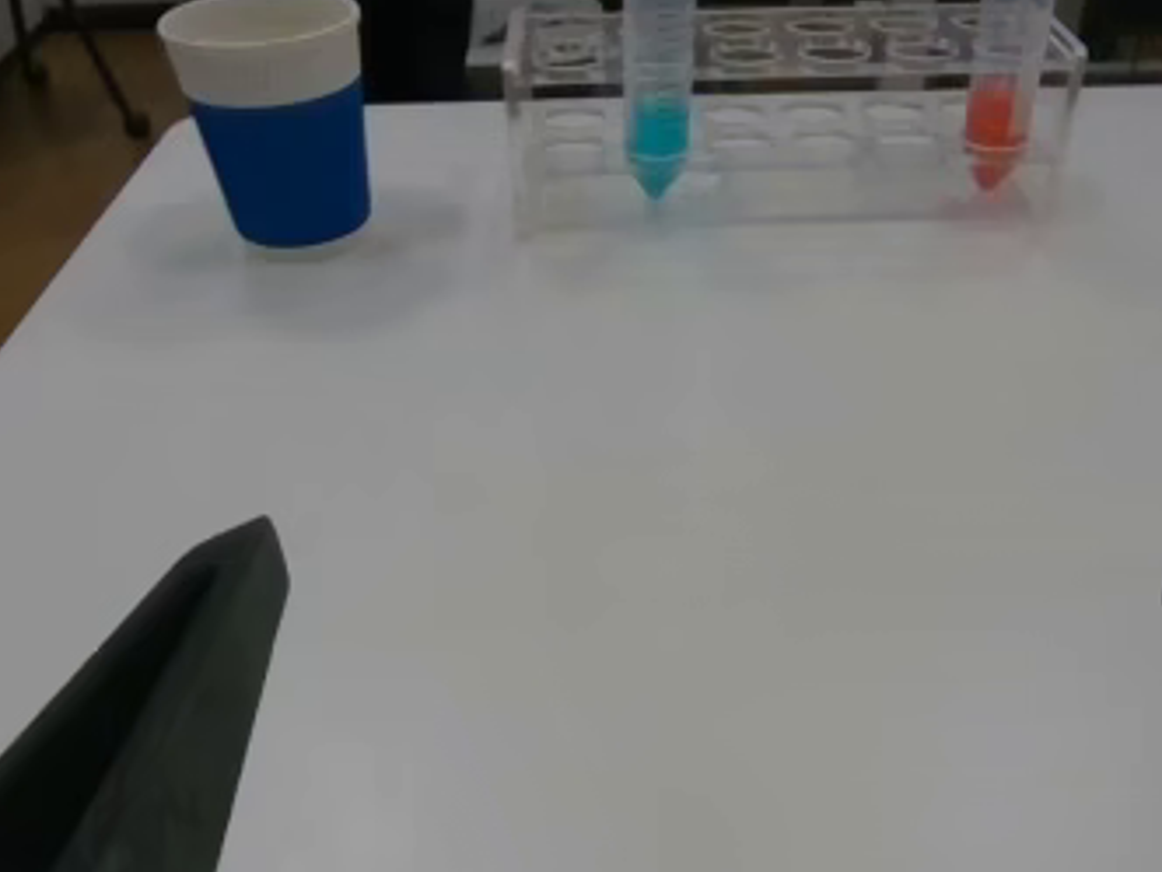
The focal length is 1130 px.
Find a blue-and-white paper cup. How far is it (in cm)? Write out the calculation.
Position in the image: (264, 50)
Edge pixels: (199, 123), (363, 113)
Apparent span = √((363 - 199)² + (123 - 113)²) = 164 px
True span ≈ 6.4 cm
Depth = focal length × true span / apparent span = 1130 × 6.4 / 164 = 44.1 cm
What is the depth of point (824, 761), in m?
0.287
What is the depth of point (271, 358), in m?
0.429
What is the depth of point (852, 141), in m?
0.522
